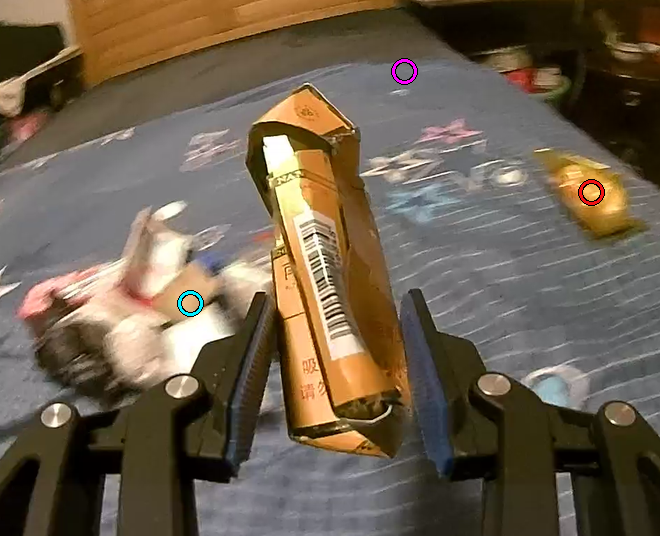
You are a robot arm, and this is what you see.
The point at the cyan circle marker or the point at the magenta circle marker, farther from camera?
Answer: the point at the magenta circle marker
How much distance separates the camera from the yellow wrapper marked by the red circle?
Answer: 292 mm
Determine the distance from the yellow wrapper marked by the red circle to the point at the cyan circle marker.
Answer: 328 mm
